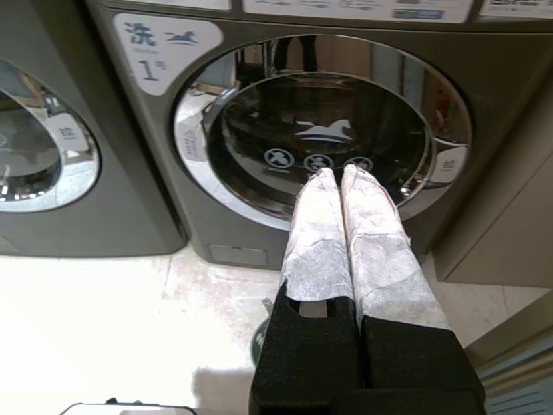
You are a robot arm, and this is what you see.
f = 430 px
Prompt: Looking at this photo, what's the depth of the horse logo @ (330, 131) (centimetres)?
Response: 73.4

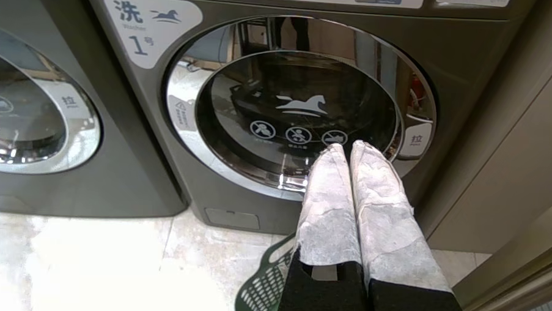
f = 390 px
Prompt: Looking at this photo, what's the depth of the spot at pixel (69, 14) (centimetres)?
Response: 69.8

